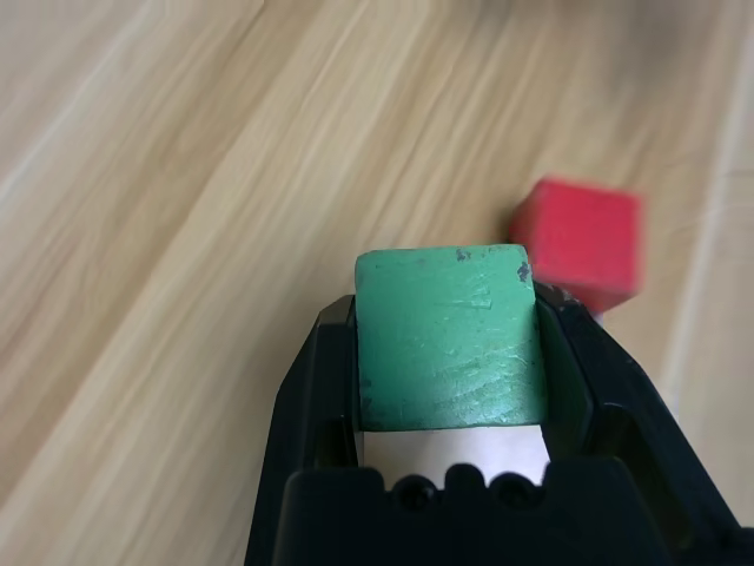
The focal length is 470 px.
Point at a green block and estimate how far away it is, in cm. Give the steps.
Pixel: (449, 336)
Edge pixels: (446, 248), (454, 427)
Size in the image = √((454 - 446)² + (427 - 248)²) = 179 px
Physical size ≈ 4.2 cm
Depth = focal length · physical size / size in the image = 470 · 4.2 / 179 = 11.0 cm
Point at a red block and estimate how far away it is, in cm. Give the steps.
Pixel: (580, 230)
Edge pixels: (511, 231), (639, 260)
Size in the image = √((639 - 511)² + (260 - 231)²) = 131 px
Physical size ≈ 5.1 cm
Depth = focal length · physical size / size in the image = 470 · 5.1 / 131 = 18.3 cm
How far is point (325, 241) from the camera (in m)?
0.208
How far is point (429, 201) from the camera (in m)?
0.214
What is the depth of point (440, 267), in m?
0.113
